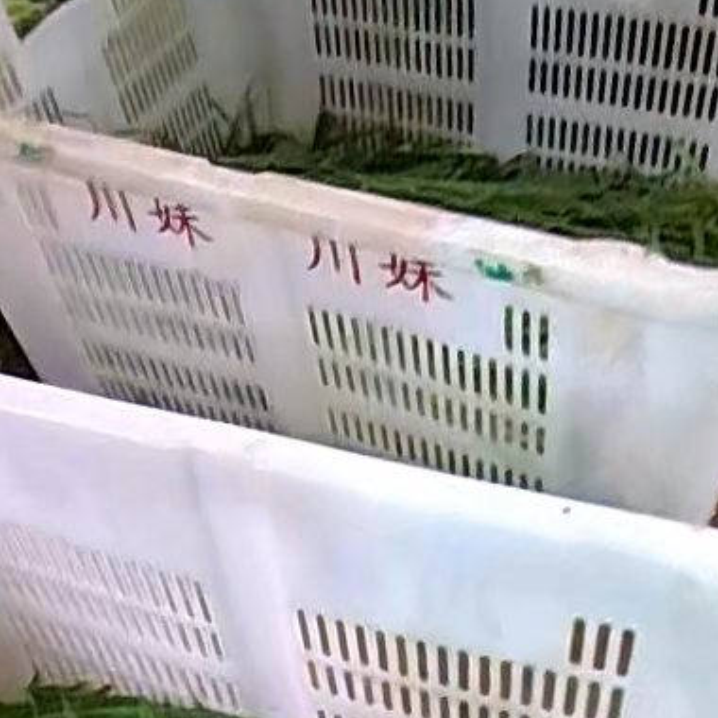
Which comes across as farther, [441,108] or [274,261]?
[441,108]

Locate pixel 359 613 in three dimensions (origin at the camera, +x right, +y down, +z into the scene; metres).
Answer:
(0.001, 0.129, 0.530)

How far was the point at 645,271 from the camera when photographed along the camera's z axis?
0.56 metres

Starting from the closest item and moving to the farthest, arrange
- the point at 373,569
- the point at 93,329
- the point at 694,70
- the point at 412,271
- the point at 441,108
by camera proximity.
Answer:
1. the point at 373,569
2. the point at 412,271
3. the point at 93,329
4. the point at 694,70
5. the point at 441,108

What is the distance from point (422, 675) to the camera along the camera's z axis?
0.55 m

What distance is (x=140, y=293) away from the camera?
0.82 meters

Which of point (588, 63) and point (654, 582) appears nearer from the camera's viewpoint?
point (654, 582)

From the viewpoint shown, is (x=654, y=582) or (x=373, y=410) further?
(x=373, y=410)

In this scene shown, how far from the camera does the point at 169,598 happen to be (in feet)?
1.92

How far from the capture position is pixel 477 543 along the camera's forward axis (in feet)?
1.51

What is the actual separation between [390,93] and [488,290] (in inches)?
24.47

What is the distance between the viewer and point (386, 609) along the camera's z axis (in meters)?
0.52

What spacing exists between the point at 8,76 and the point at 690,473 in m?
0.62

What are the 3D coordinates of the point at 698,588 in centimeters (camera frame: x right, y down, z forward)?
(13.8, 9.3, 42.7)

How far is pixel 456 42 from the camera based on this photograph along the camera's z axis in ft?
3.64

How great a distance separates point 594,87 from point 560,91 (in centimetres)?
3.3

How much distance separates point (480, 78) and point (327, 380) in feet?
1.49

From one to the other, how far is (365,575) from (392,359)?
0.862ft

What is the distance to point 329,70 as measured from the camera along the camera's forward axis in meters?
1.22

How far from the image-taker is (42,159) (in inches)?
28.28

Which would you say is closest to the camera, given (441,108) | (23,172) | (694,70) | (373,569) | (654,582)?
(654,582)

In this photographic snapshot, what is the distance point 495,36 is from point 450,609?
73.5 centimetres

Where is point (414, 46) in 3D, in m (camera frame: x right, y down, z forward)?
(0.057, -0.316, 1.152)
